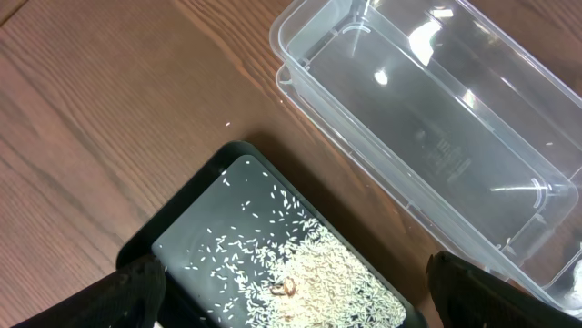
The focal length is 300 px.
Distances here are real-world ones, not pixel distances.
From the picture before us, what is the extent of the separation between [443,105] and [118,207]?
0.384 m

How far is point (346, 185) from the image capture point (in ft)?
1.067

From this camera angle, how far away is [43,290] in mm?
332

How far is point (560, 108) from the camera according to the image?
1.049 ft

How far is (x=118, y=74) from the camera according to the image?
0.348 m

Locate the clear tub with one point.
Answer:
(427,118)

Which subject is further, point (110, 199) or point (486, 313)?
point (110, 199)

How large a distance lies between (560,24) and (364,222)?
31.3 centimetres

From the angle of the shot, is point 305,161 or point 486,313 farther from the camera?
point 305,161

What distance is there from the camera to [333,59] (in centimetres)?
33.6

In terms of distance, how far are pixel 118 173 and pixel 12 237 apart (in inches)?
5.67

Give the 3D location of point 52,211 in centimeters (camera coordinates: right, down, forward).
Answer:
(-27.9, 5.4, 33.9)

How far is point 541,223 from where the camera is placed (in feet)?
1.016

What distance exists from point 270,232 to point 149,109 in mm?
200

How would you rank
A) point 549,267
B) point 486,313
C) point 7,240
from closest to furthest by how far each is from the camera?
point 486,313
point 549,267
point 7,240

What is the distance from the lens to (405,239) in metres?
0.318

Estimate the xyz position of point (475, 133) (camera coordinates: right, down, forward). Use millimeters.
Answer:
(200, -34, 322)

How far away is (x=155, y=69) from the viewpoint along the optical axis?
1.137 ft
